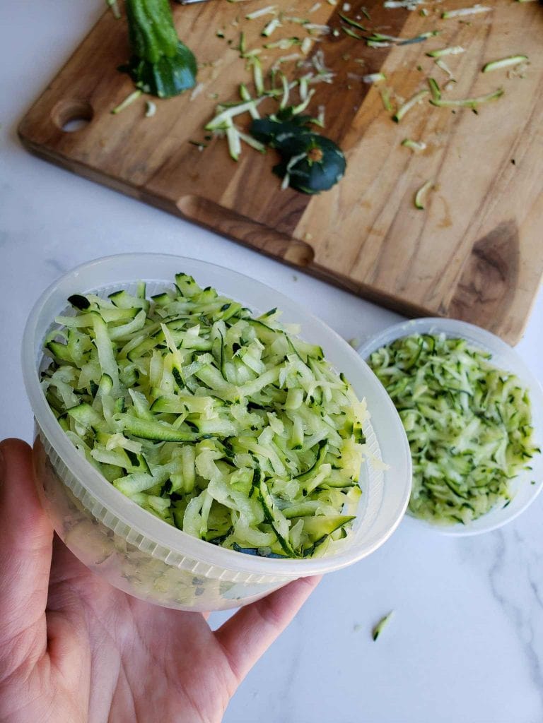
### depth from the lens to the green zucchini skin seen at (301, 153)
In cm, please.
48 cm

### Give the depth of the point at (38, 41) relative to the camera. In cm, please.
53 cm

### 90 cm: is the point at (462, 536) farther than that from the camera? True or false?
False

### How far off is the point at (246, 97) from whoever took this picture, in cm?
50 cm

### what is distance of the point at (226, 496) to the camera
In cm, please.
30 cm

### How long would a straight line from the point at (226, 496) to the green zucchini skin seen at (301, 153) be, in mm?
231 mm

